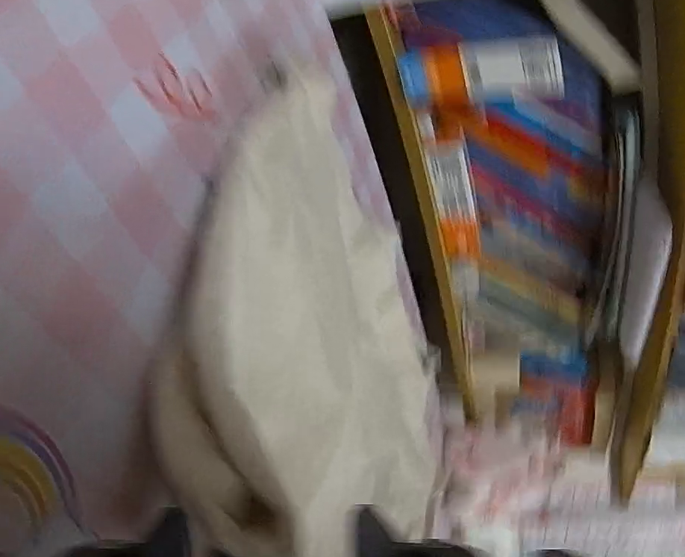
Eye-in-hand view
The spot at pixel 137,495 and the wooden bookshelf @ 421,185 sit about 17.5in from each other.
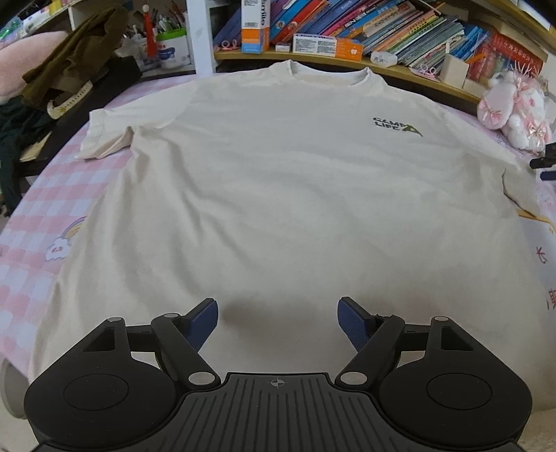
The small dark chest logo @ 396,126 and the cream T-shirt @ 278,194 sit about 8.9in from each other.
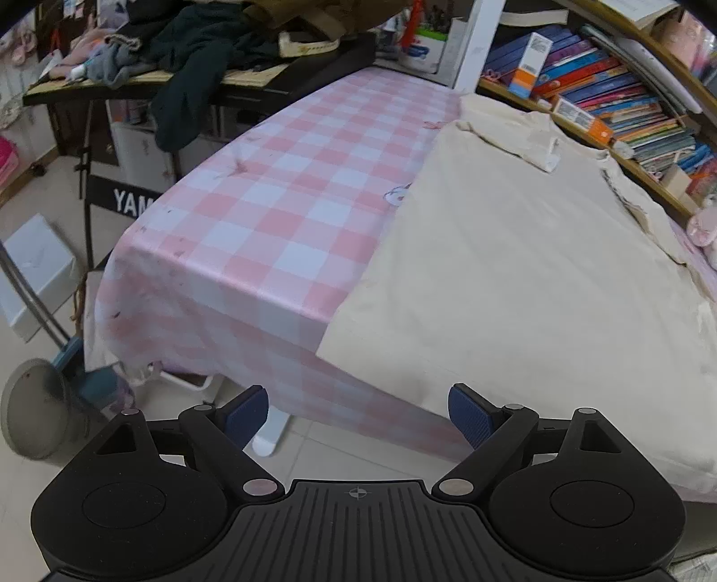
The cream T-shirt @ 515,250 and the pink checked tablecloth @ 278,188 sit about 7.3in from each other.
